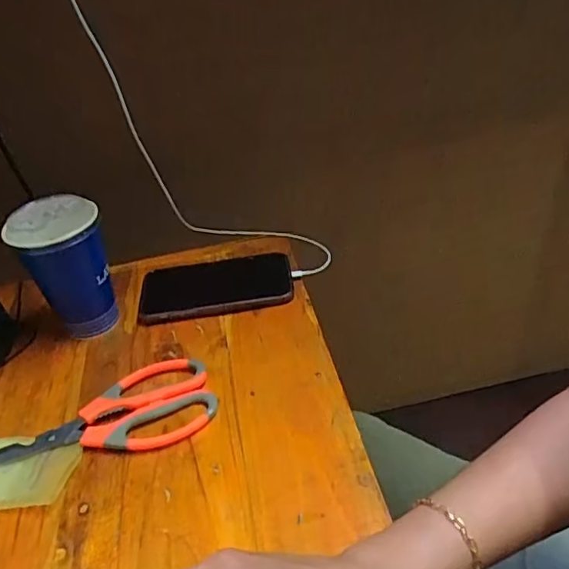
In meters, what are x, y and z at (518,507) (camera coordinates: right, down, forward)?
(0.134, 0.128, 0.307)

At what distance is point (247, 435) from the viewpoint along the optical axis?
0.409m

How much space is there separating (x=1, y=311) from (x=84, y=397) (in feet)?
0.463

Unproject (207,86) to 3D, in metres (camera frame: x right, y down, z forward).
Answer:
(-0.051, -0.130, 0.353)

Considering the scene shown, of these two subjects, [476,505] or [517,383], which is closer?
[476,505]

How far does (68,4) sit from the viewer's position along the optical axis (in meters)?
0.443

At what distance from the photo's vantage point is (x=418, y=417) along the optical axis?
125.0 centimetres

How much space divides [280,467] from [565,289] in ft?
2.748

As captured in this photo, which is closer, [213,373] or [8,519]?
[8,519]

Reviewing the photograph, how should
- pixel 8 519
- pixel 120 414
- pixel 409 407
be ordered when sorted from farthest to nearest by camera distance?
pixel 409 407 > pixel 120 414 > pixel 8 519

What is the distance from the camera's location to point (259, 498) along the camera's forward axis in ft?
1.206

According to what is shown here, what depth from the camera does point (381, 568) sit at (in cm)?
27.1

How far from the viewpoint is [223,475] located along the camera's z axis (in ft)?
1.266

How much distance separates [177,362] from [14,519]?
0.161 meters

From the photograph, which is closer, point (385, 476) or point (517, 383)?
point (385, 476)

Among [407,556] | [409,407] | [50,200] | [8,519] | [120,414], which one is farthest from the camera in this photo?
[409,407]

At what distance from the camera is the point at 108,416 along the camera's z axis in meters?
0.429

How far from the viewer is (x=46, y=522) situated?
0.371 meters

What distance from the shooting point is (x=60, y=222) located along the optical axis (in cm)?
45.0

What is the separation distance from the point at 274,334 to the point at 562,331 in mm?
827

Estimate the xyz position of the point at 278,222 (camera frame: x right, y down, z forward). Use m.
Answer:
(-0.006, -0.069, 0.599)

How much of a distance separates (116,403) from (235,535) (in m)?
0.148

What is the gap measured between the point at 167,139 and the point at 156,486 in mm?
289
